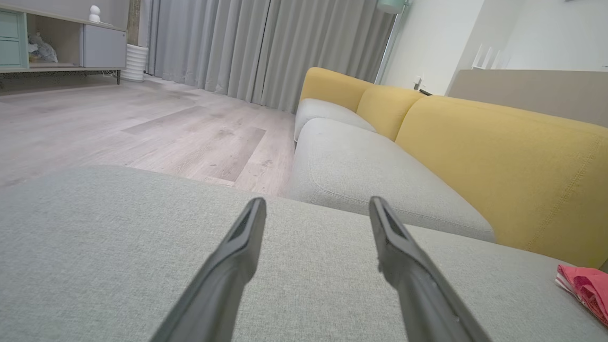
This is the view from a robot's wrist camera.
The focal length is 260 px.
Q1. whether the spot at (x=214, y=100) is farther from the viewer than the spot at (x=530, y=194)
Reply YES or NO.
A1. YES

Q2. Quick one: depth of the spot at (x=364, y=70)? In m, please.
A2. 3.52m

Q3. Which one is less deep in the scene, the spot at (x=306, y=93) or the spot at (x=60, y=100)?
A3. the spot at (x=60, y=100)

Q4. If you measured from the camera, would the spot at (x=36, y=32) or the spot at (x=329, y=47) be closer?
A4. the spot at (x=36, y=32)

